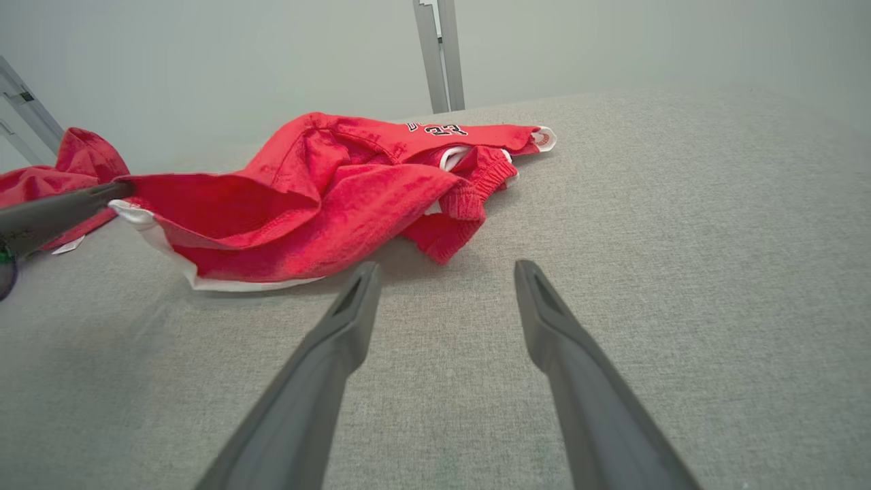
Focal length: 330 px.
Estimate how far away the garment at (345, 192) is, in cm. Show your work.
Physical span ≈ 26.5 cm
Edges: (133, 225), (514, 167)
Span in pixels = sqrt((514 - 133)^2 + (225 - 167)^2) = 385 px
Distance from the camera = focal length * physical span / span in pixels = 330 * 26.5 / 385 = 22.7 cm
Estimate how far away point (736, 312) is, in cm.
18.4
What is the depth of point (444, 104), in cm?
76.3
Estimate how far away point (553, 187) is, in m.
0.282
